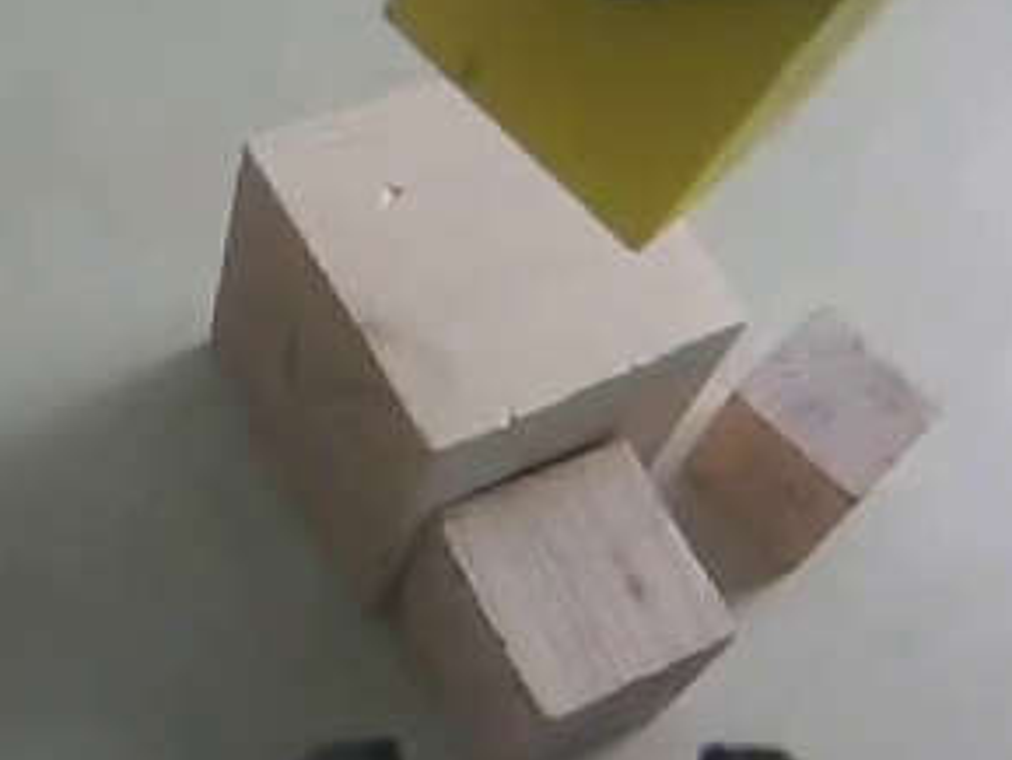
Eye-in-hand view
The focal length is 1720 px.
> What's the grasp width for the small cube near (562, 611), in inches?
Around 2.5 in across.
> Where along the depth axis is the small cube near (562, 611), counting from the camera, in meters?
0.358 m or so.
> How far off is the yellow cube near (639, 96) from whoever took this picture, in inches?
The depth is 9.3 in.
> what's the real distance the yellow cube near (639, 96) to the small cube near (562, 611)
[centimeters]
They're about 15.0 cm apart.
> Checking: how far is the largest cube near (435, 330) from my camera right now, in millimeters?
Somewhere near 346 mm.
